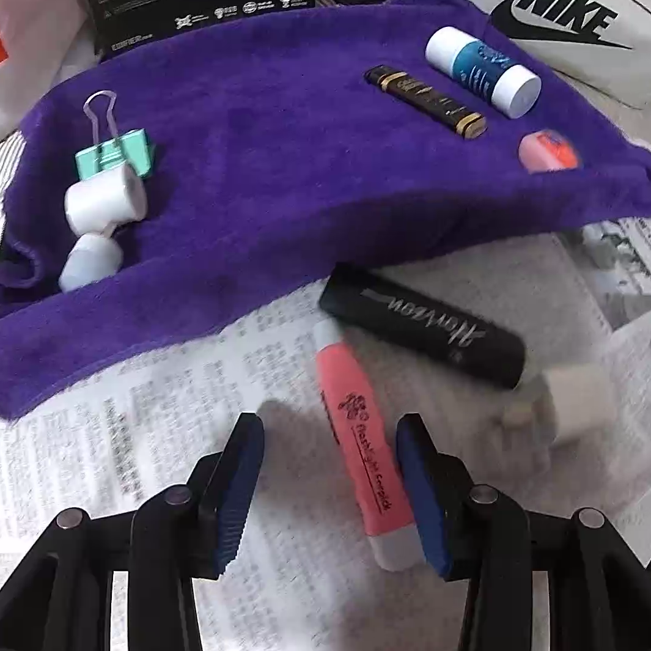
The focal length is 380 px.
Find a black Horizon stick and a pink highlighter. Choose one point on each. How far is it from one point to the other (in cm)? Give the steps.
Black Horizon stick: pixel (425, 332), depth ≈ 12.9 cm
Pink highlighter: pixel (360, 442), depth ≈ 11.0 cm
Gap across the image ≈ 4.1 cm
Depth gap = 12.9 − 11.0 = 1.9 cm
Distance = √(gap across the image² + depth gap²) = √(4.1² + 1.9²) = 4.5 cm
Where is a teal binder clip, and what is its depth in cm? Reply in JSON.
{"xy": [116, 154], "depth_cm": 15.6}
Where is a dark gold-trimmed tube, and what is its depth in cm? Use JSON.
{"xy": [425, 99], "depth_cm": 18.2}
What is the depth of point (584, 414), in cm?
10.2
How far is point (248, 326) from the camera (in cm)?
14.1
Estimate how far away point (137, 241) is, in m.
0.151
